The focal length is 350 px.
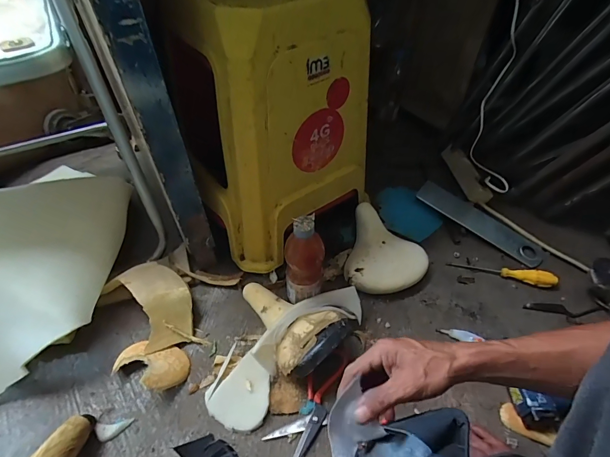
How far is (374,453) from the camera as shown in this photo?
14.34 inches

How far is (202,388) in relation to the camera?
58.3cm

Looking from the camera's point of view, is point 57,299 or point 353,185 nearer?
point 57,299

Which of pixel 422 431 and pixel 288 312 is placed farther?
pixel 288 312

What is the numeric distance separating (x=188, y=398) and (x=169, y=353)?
0.276 feet

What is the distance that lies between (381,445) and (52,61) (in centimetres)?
63.9

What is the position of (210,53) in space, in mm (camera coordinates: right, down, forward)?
(-132, -245, 481)

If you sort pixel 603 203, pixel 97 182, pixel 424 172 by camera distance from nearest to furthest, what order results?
1. pixel 97 182
2. pixel 603 203
3. pixel 424 172

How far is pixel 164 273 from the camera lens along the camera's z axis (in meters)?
0.65

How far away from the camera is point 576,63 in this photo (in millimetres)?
719

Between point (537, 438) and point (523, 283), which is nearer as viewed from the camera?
point (537, 438)

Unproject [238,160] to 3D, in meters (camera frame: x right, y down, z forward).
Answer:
(-0.109, -0.112, 0.565)

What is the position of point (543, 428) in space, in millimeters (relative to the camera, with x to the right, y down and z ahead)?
(378, 318, 548)

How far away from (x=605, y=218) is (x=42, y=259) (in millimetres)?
1160

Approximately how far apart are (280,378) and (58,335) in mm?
355

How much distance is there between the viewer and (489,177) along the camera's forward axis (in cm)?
85.0

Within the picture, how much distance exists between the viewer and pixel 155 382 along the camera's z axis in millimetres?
548

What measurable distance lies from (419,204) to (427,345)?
54.4 cm

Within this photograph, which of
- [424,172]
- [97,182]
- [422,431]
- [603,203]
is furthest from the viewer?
[424,172]

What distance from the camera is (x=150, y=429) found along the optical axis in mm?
542

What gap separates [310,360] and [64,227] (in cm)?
50.5

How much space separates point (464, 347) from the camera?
377mm

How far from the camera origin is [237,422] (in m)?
0.55
